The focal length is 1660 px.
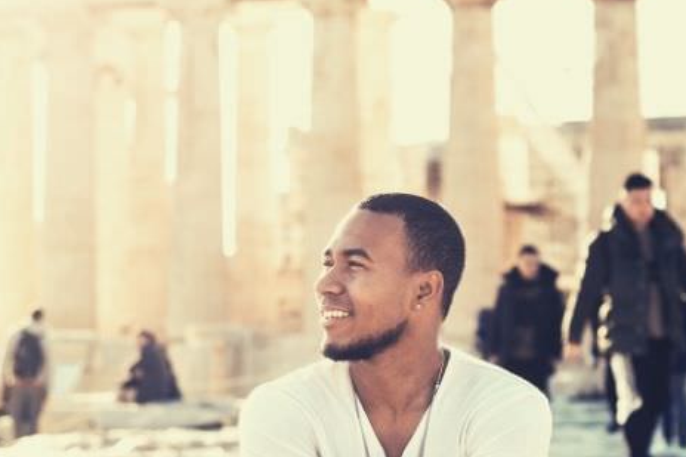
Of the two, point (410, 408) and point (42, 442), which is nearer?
point (410, 408)

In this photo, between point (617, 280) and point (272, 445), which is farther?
point (617, 280)

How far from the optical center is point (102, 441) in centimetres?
1803

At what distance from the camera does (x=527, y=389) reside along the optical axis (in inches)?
187

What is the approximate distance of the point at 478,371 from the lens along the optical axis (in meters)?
4.86

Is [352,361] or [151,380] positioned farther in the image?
[151,380]

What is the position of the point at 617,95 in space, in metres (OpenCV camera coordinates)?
(5.50, -2.67, 33.15)

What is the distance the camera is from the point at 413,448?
15.4ft

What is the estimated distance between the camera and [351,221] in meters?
4.87

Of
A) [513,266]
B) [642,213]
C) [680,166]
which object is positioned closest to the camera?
[642,213]

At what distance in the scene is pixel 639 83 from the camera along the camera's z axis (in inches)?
1314

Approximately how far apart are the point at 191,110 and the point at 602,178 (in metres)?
9.15

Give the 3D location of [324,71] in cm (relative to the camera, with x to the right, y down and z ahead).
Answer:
(-39, -332, 3505)

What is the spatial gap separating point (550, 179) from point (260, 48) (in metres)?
15.1

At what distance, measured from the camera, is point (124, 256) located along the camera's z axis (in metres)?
41.9

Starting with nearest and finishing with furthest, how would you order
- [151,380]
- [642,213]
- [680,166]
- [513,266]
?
[642,213], [513,266], [151,380], [680,166]

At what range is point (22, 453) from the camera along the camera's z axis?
15.6 m

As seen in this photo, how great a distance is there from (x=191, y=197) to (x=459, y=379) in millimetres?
31403

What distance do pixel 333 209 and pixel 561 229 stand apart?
64.8ft

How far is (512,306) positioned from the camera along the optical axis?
621 inches

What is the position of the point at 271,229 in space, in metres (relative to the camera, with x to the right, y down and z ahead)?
(-1.77, 0.04, 40.97)

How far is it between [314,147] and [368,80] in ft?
22.0

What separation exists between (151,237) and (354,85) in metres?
9.37
